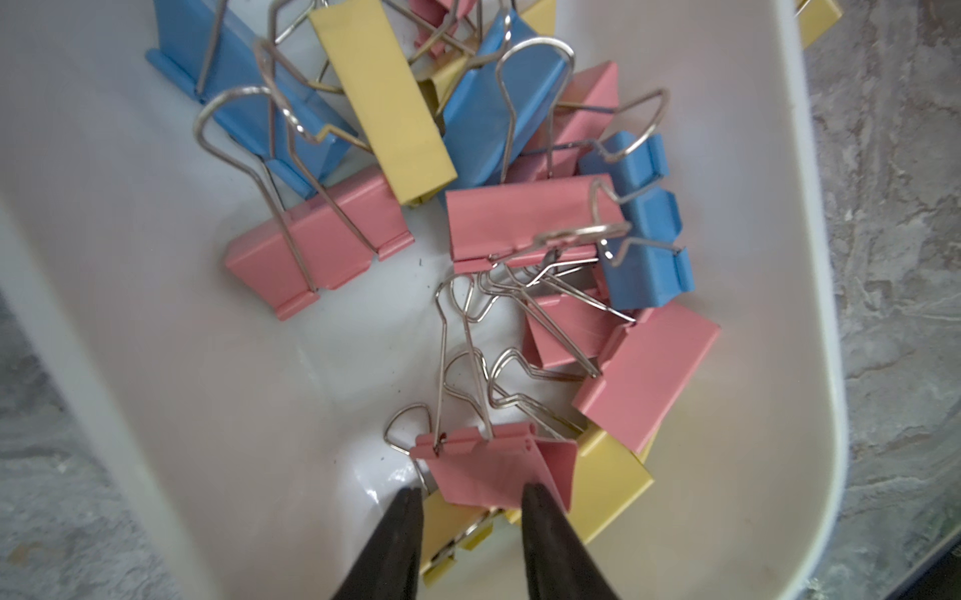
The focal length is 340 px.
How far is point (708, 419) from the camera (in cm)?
12.9
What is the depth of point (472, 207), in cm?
9.6
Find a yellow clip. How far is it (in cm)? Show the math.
Position in the image: (355, 34)
Edges: (354, 110), (416, 82)
Size in pixels = sqrt((416 - 354)**2 + (110 - 82)**2) = 68 px
Real size ~ 1.9 cm
Depth = focal length * real size / size in pixels = 340 * 1.9 / 68 = 9.5 cm
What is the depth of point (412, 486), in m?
0.128
